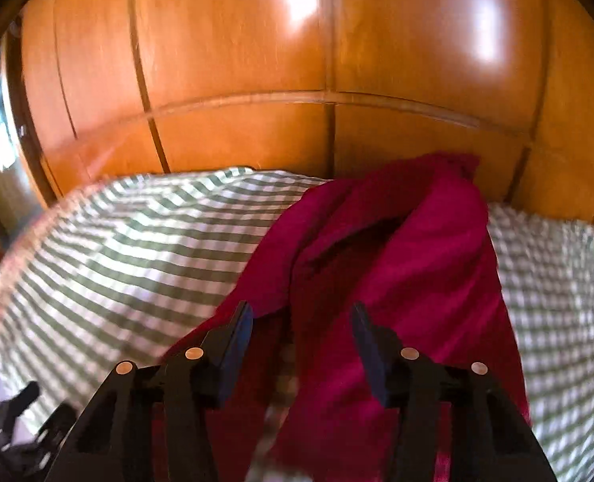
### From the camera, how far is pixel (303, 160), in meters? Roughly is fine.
around 0.46 m

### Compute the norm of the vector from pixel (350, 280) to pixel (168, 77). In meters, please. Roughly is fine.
around 0.48 m

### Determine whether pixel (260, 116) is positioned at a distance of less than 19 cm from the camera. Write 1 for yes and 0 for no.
0

